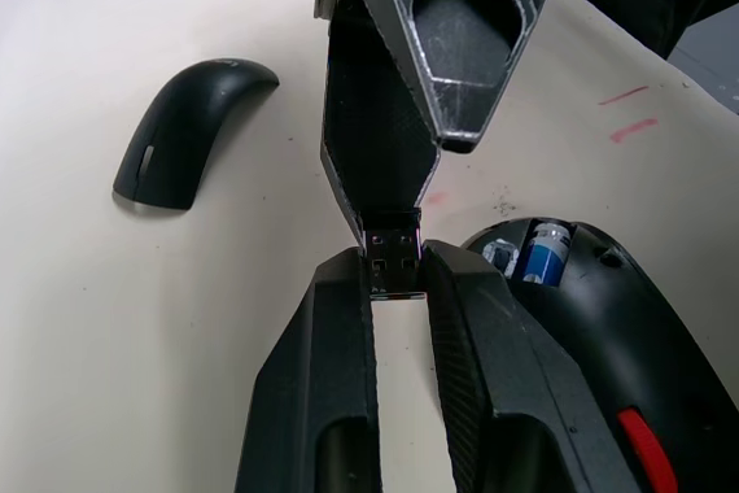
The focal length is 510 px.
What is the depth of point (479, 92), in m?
0.063
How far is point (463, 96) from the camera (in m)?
0.063
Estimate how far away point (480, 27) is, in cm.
6.5
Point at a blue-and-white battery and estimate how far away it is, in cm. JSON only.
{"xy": [549, 245], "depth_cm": 16.7}
